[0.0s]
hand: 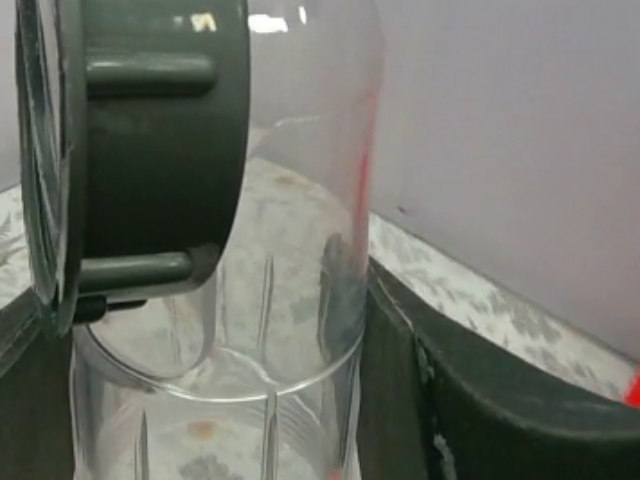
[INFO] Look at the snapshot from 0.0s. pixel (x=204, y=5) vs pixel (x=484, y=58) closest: pixel (x=204, y=5)
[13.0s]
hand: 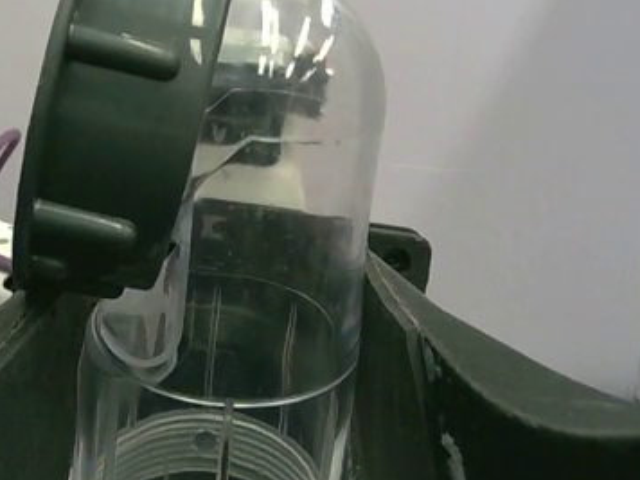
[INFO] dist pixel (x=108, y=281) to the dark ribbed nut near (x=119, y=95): 26mm
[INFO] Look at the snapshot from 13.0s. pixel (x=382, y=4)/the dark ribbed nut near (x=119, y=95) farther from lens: pixel (x=382, y=4)
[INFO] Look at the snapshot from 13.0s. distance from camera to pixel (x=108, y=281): 96mm
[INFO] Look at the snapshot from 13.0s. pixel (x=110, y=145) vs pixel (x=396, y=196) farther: pixel (x=396, y=196)
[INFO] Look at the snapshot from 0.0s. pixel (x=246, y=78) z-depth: 88mm
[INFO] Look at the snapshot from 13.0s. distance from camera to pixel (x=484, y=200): 850mm
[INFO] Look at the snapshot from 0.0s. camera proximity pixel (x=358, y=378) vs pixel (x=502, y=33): pixel (x=358, y=378)
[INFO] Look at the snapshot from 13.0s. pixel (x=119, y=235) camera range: 88mm
